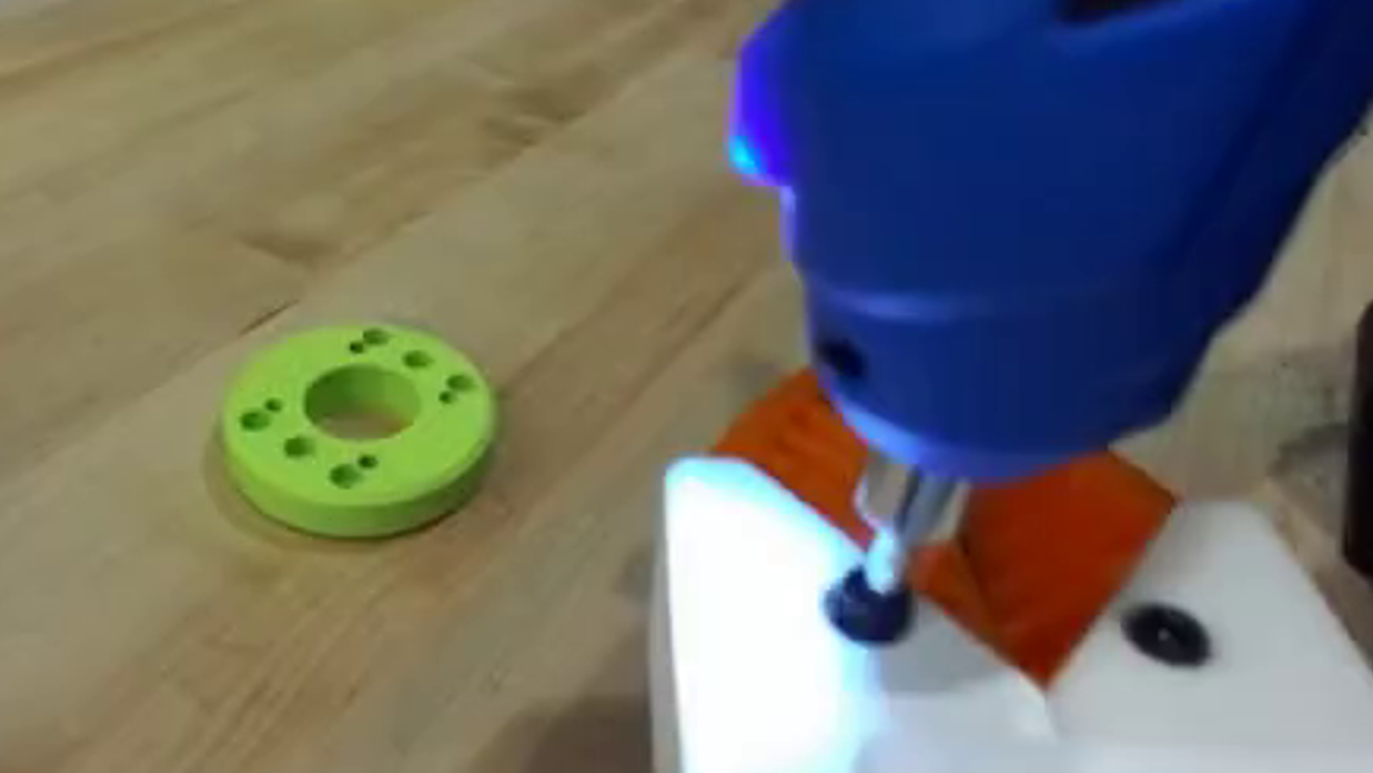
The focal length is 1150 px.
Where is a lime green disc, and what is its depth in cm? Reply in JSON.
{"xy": [358, 408], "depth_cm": 39.8}
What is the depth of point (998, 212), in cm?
11.1
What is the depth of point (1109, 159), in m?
0.10
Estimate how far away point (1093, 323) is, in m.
0.12
